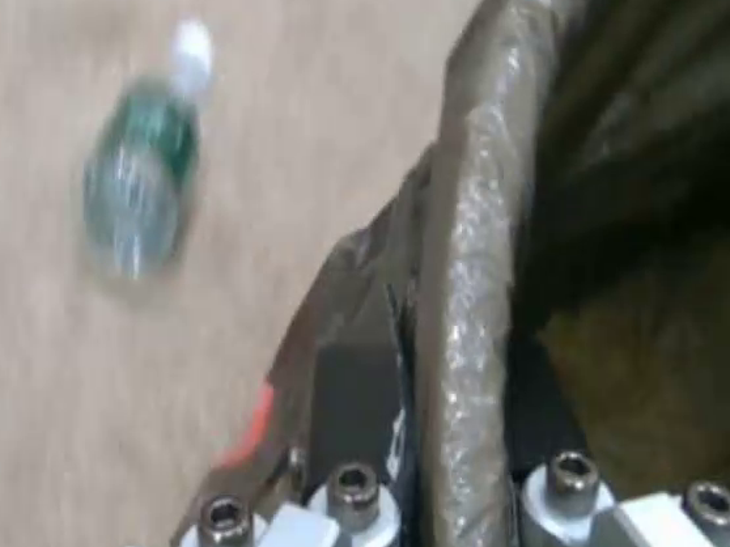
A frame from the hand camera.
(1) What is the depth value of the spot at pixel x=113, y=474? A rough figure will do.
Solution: I'd estimate 309 millimetres.
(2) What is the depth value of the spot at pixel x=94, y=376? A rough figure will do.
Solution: I'd estimate 327 millimetres.
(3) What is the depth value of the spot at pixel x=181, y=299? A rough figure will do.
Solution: I'd estimate 376 millimetres.
